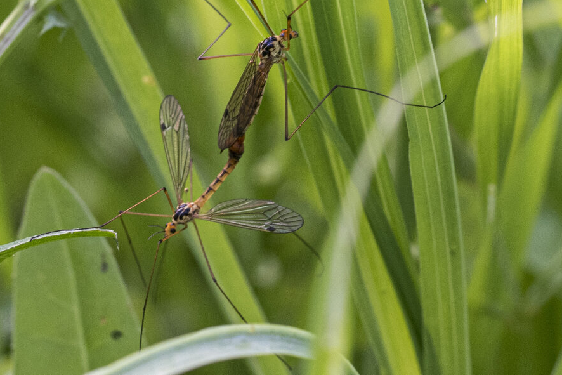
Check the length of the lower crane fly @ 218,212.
0.034m

